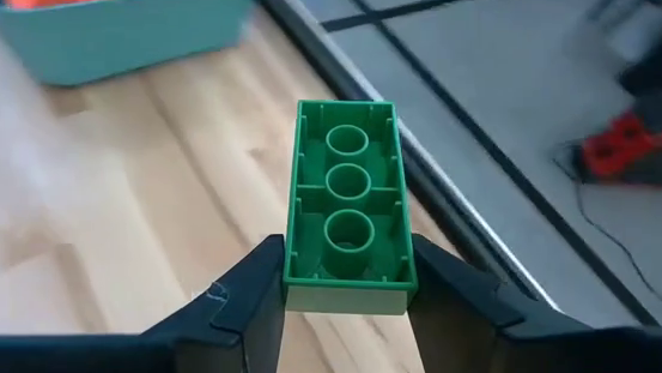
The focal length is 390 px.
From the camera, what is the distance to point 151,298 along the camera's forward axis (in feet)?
0.752

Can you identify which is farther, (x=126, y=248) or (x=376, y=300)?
(x=126, y=248)

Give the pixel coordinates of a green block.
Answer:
[350, 197]

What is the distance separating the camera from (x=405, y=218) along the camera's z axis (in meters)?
0.102

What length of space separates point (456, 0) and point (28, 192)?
2.328 m

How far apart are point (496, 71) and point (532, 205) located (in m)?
0.737

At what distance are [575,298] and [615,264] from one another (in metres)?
0.266

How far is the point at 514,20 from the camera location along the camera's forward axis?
7.138 ft

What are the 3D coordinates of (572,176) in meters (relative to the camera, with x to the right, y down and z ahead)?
(0.994, -0.039, 1.634)

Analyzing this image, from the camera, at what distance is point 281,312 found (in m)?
0.090

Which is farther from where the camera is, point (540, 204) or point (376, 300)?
point (540, 204)

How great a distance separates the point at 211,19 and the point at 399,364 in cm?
28.5

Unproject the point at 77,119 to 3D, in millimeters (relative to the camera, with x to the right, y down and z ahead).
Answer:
(-186, -49, 275)

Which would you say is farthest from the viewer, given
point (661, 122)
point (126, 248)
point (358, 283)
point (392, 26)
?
point (392, 26)

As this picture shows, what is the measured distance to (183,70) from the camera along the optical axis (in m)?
0.323

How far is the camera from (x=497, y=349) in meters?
0.062

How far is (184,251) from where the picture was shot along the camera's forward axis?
248 millimetres

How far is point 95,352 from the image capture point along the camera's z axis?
3.3 cm
